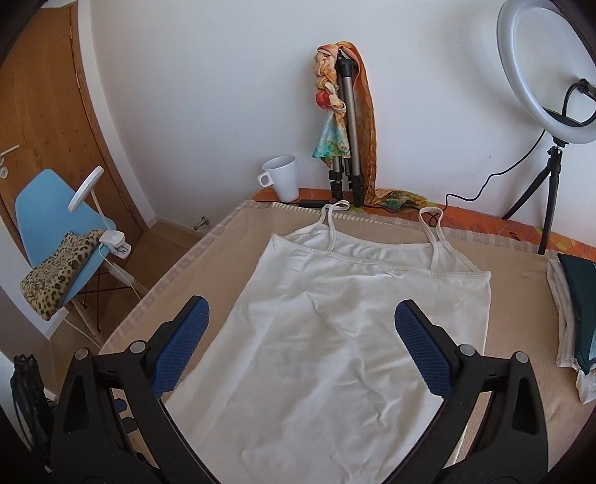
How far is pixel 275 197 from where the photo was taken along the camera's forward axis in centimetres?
60.0

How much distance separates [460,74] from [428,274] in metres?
0.35

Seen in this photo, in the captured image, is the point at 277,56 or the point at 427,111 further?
the point at 277,56

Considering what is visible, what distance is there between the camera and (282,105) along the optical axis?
0.47m

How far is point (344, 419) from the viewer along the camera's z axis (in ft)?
0.58

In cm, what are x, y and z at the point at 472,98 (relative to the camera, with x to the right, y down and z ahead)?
(30.3, -23.7, 26.0)

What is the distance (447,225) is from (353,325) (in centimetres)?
27.8

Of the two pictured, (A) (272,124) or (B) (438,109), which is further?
(A) (272,124)

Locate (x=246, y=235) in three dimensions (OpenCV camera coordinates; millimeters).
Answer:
(-112, 3, 477)

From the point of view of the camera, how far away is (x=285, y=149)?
1.835ft

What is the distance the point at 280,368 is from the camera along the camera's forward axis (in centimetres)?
23.8

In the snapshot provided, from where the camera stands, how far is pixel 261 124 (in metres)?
0.55

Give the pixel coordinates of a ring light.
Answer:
(544, 71)

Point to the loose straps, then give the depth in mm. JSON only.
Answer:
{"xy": [432, 238], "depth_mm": 342}

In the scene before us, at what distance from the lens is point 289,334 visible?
0.888 feet

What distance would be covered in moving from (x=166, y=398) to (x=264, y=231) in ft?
1.19

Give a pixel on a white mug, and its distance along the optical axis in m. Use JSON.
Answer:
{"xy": [281, 179], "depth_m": 0.521}

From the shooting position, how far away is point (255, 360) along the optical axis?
9.84 inches

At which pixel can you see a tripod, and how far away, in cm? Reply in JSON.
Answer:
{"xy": [353, 124], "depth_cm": 37.7}

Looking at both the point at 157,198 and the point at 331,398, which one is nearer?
the point at 331,398

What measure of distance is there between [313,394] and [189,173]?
0.93 metres
